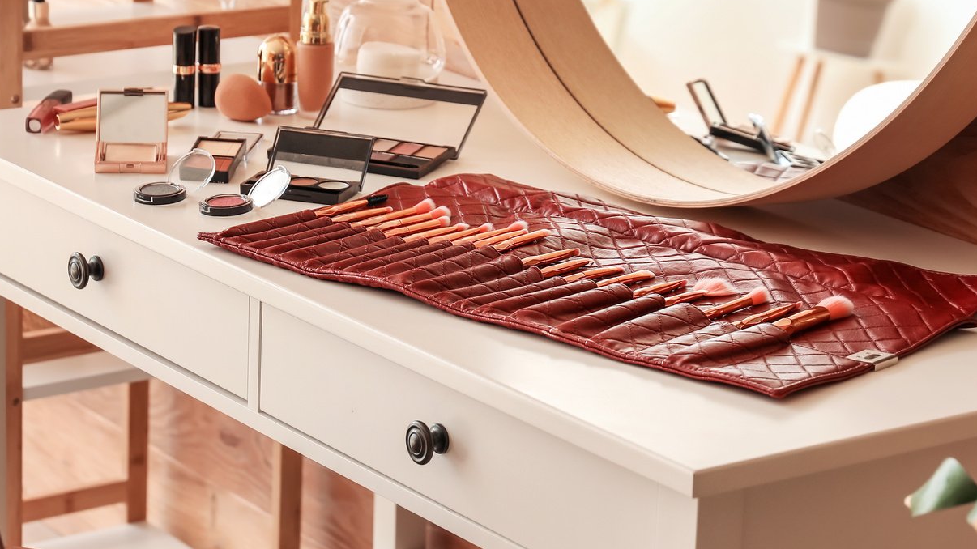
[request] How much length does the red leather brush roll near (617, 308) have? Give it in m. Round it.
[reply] 0.59 m
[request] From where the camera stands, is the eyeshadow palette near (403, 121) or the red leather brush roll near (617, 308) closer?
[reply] the red leather brush roll
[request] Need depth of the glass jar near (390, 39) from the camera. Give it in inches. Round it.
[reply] 101 in
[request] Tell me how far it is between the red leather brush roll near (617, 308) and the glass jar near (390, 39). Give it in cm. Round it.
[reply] 64 cm
